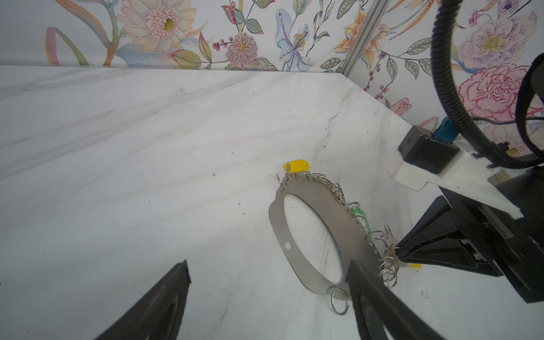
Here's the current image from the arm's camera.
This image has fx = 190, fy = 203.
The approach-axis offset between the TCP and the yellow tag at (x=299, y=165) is 219 mm.
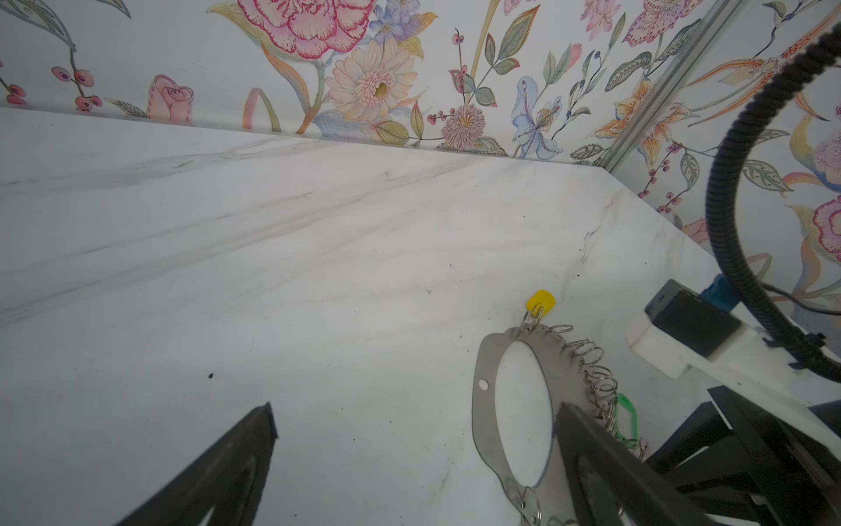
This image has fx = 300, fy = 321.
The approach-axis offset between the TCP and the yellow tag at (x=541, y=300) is 216 mm.
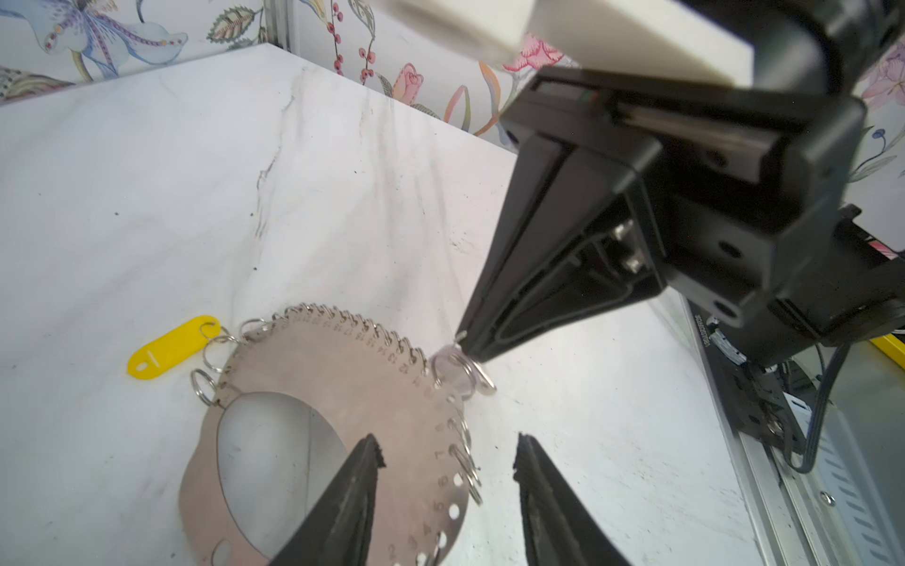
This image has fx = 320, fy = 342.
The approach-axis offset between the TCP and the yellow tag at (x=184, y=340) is 106 mm.
